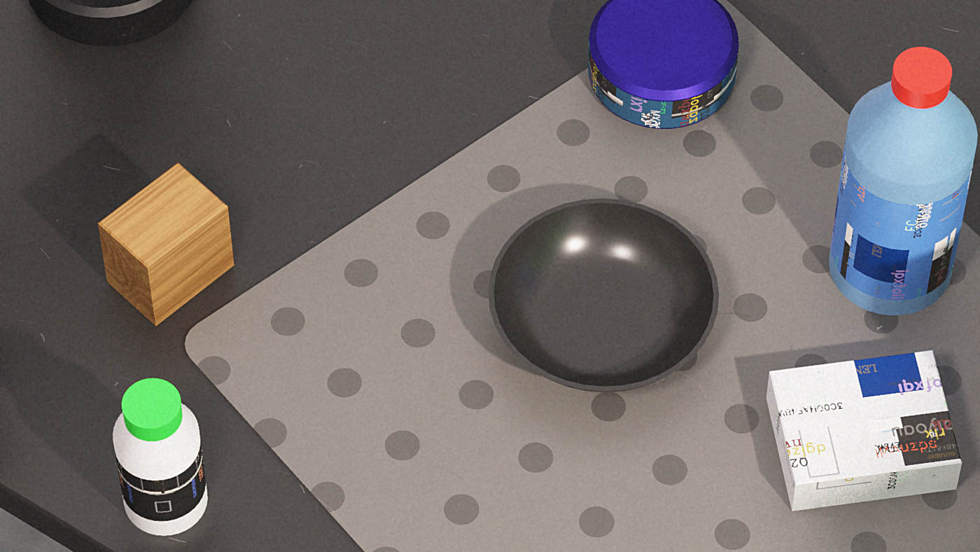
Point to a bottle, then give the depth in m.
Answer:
(903, 188), 1.872 m

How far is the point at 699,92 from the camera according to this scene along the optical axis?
201.7 centimetres

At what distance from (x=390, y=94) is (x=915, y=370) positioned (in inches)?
13.87

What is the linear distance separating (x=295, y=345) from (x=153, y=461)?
15.0 cm

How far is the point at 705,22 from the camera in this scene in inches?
80.32

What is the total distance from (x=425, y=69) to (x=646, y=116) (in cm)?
13.4

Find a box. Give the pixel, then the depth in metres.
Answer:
(863,430), 1.897 metres

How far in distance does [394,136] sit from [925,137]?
0.34 m

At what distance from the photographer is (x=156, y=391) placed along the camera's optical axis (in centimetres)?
183.3

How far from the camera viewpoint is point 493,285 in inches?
76.64

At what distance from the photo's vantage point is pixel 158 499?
1.87 metres

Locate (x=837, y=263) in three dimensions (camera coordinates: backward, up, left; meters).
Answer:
(-1.967, 0.007, -0.190)

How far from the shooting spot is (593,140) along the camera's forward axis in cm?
203.7

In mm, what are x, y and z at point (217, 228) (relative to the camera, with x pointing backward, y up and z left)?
(-1951, 26, 148)

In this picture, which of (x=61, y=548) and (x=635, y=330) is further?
(x=61, y=548)

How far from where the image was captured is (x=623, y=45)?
6.663 ft

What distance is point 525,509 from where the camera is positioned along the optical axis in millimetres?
1904

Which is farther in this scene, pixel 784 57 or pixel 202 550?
pixel 784 57

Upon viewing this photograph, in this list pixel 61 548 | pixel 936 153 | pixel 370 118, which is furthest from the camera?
pixel 61 548
